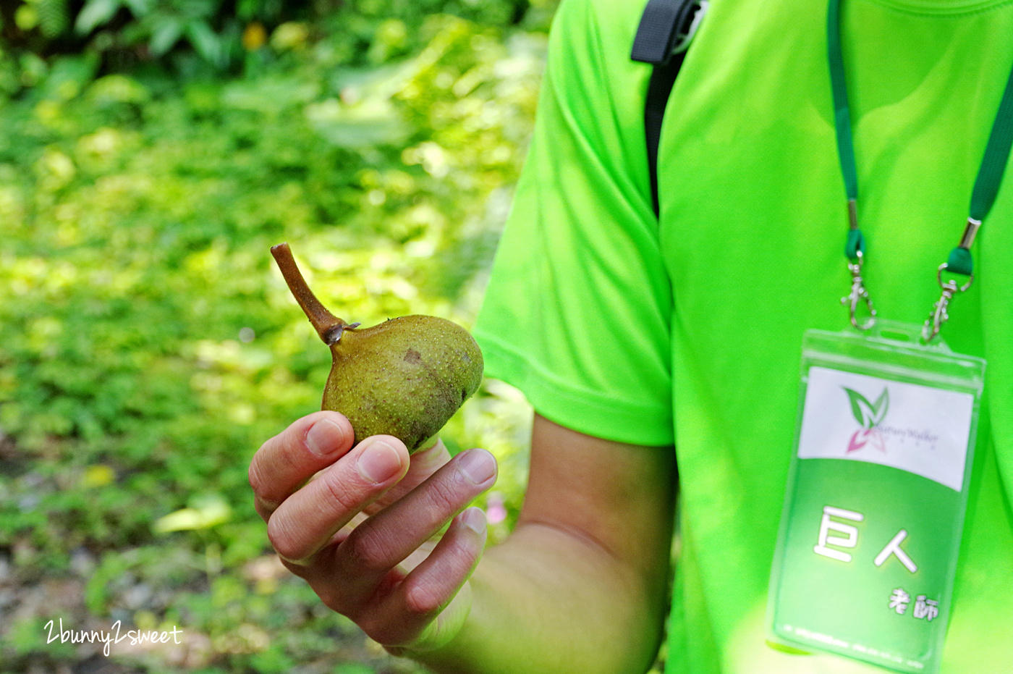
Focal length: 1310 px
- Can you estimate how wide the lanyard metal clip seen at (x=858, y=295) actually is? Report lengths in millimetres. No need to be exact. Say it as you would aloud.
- eleven millimetres
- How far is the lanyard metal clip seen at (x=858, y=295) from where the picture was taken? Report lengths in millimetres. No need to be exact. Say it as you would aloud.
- five hundred thirty-six millimetres
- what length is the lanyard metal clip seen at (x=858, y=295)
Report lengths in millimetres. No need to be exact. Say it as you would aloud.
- thirty-two millimetres
